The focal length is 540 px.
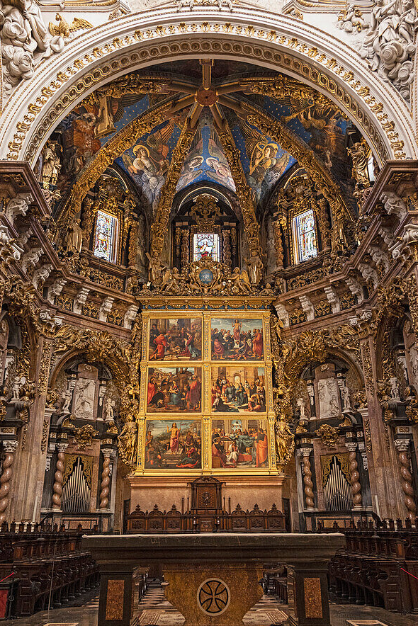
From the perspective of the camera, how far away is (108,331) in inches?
842

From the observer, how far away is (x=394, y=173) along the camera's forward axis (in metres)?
13.8

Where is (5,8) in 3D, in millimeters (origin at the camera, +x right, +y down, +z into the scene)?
(-5575, -8344, 15041)

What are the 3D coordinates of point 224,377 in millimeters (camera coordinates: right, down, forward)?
(634, 2578, 21428)

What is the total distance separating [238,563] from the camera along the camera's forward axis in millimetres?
6208

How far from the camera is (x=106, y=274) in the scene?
71.7 feet

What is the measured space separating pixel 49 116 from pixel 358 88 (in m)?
8.99

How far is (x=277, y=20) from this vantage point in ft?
54.6

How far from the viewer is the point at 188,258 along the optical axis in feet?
81.6

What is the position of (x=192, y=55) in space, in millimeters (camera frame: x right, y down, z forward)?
(-531, -8235, 17506)

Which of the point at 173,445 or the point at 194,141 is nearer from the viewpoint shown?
the point at 173,445

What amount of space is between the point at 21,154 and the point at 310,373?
1306cm

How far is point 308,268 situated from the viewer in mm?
21754

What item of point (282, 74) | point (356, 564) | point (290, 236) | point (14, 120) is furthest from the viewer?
point (290, 236)

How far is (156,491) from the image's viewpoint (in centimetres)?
1947

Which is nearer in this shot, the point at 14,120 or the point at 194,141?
the point at 14,120

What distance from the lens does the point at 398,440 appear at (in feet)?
54.5

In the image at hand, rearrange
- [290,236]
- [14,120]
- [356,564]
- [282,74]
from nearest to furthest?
[356,564] → [14,120] → [282,74] → [290,236]

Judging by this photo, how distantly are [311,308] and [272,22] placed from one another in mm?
10111

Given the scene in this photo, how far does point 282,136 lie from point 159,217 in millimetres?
6219

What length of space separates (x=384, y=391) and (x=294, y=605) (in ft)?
38.8

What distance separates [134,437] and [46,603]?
1119cm
